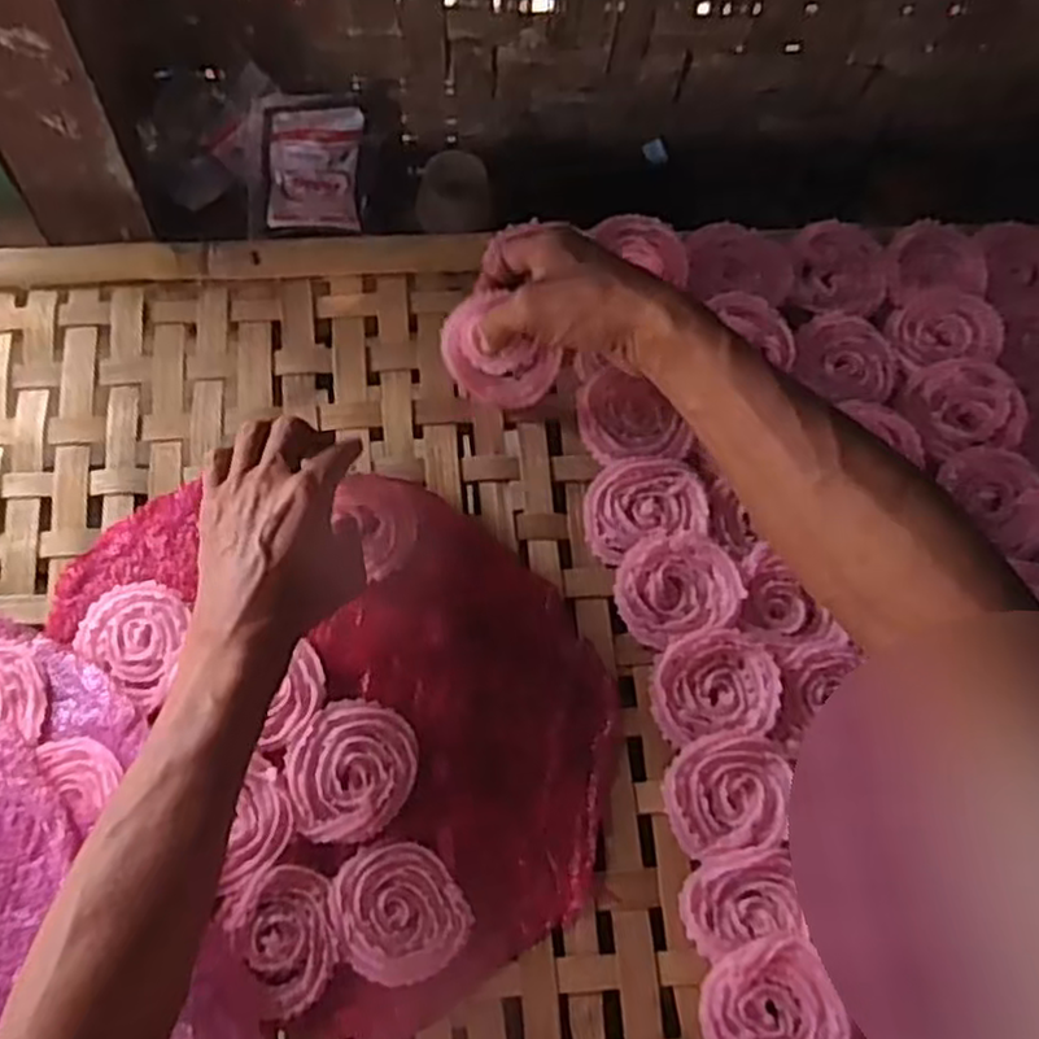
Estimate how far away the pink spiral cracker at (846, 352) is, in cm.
61.5
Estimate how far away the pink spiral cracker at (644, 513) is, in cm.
57.6
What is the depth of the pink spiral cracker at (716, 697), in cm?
54.0
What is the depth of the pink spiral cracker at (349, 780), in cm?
52.0
